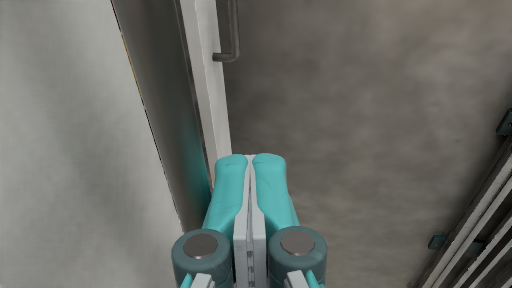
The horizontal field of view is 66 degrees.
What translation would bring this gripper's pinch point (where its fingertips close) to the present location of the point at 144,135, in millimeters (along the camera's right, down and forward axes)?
(-45, -24, 31)

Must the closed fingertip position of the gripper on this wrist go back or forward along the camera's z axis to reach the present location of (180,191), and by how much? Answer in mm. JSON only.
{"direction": "back", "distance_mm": 19}

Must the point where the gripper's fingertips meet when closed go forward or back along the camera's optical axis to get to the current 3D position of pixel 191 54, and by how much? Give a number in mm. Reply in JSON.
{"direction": "forward", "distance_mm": 347}

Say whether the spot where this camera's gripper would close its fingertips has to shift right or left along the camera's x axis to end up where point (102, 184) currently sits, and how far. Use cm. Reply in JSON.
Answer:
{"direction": "left", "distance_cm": 5.0}

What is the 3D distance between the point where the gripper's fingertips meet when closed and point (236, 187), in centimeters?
1.6

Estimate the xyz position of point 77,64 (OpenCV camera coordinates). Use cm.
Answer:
(-5.1, -2.3, 11.3)

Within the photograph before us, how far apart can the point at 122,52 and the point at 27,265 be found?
76 millimetres

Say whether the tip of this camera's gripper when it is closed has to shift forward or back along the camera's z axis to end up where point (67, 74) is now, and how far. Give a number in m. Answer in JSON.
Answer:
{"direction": "back", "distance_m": 0.026}

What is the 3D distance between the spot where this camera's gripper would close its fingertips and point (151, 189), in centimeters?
6.3

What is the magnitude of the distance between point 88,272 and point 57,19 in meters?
0.079

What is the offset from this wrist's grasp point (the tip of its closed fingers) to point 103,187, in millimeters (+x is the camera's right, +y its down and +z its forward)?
(-50, -6, 0)

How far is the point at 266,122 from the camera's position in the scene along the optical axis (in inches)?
32.49

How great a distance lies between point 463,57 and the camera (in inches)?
25.74

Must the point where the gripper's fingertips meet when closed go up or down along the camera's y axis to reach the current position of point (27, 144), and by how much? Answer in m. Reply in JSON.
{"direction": "up", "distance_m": 0.020}

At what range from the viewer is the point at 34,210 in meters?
0.100

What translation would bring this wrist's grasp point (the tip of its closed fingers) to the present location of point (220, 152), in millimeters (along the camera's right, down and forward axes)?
(-55, -7, 499)

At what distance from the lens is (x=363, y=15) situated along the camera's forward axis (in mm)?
624

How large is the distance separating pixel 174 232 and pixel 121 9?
0.163 meters

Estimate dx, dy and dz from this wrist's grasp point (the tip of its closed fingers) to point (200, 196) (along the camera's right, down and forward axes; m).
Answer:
(-0.015, -0.005, -0.015)

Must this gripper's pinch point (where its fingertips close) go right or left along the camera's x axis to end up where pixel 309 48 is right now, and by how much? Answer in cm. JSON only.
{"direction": "right", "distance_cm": 9.4}
